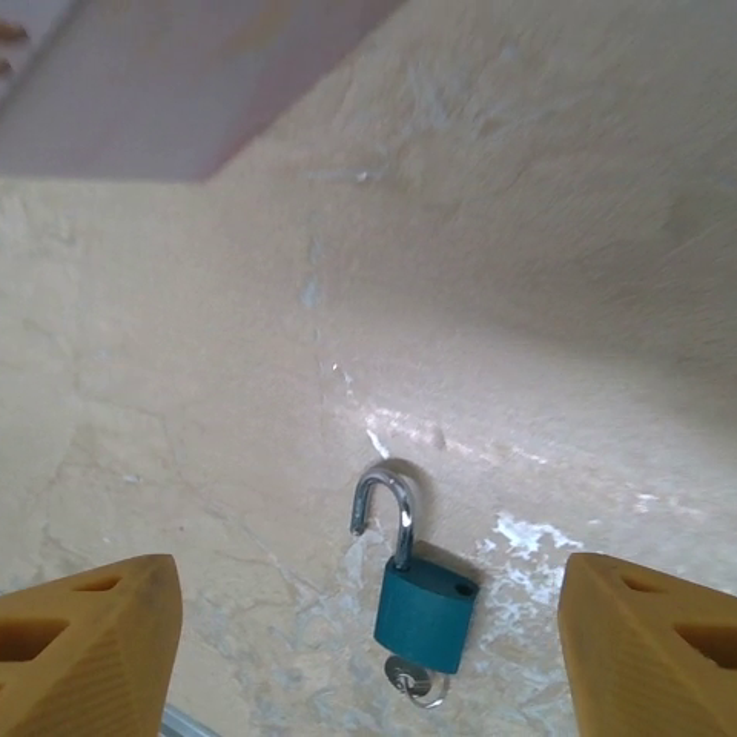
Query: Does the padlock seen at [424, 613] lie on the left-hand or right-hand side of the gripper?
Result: right
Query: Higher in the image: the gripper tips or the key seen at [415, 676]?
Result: the gripper tips
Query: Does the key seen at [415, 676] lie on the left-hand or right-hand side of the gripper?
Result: right
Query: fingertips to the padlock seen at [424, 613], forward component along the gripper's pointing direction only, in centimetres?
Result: 4.0
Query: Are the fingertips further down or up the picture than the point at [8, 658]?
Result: up
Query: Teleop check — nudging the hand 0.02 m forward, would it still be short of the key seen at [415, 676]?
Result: yes
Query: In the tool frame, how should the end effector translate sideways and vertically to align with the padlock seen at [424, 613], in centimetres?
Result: 1.4 right, then 5.3 down
